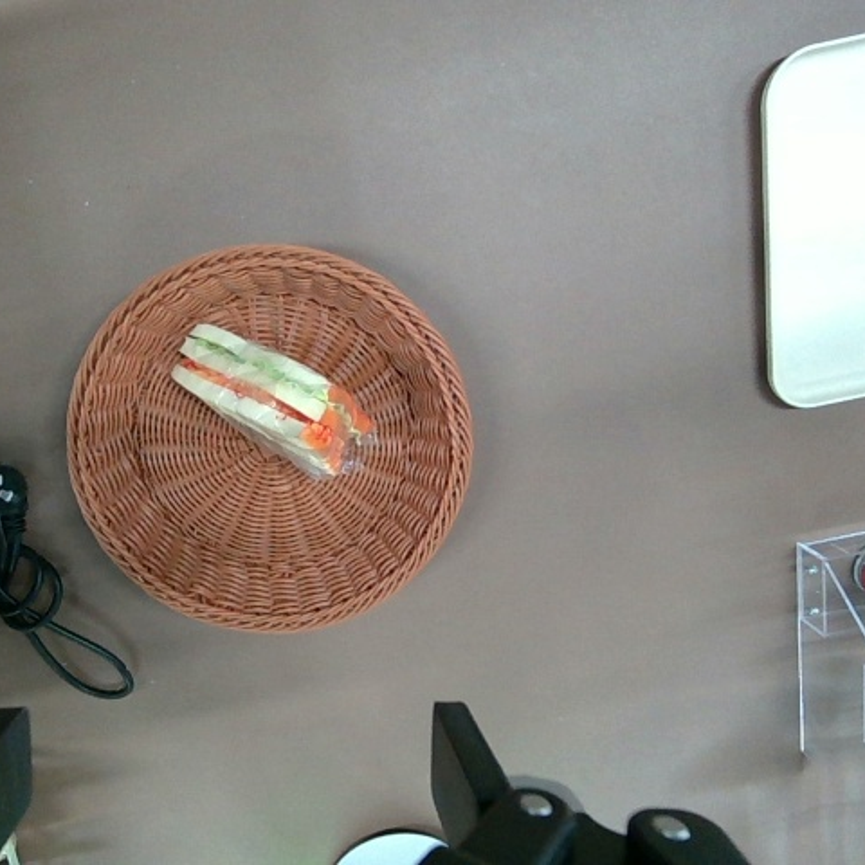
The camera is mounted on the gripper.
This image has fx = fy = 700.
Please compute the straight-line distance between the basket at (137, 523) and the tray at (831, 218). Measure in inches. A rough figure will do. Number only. 23
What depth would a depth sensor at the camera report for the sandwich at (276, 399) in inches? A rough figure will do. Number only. 17
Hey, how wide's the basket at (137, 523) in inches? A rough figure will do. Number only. 11
